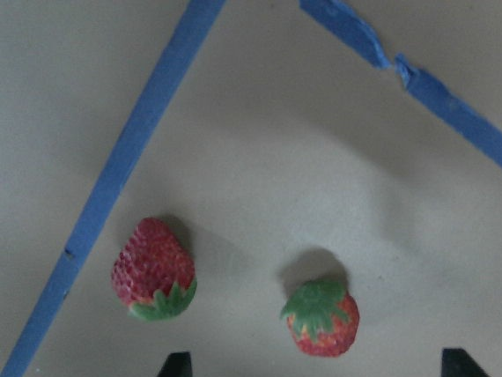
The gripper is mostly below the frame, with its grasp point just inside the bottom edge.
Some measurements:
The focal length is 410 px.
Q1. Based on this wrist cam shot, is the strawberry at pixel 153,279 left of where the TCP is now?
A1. yes

